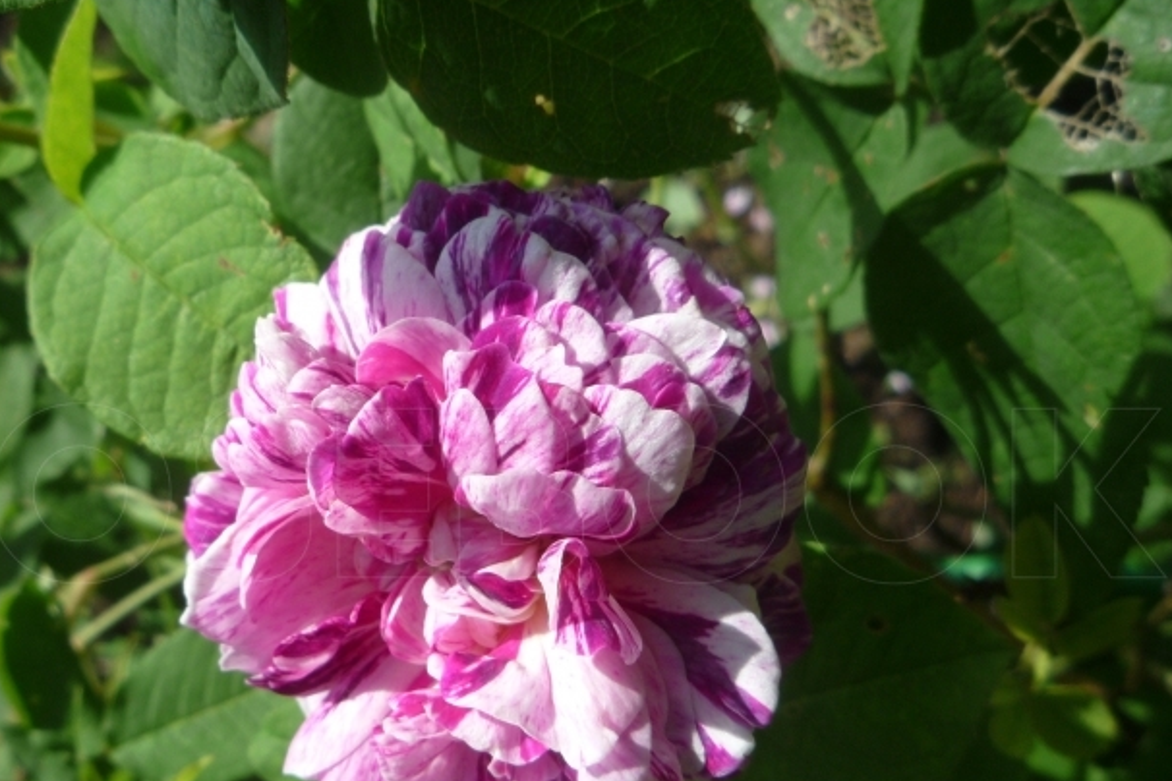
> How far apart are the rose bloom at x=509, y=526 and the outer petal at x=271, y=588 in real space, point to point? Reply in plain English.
My estimate is 0.03 m.
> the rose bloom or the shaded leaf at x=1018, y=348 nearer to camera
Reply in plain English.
Pretty sure it's the rose bloom.
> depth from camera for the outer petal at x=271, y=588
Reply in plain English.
The depth is 0.15 m.
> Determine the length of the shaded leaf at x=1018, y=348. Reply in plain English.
Roughly 0.05 m.
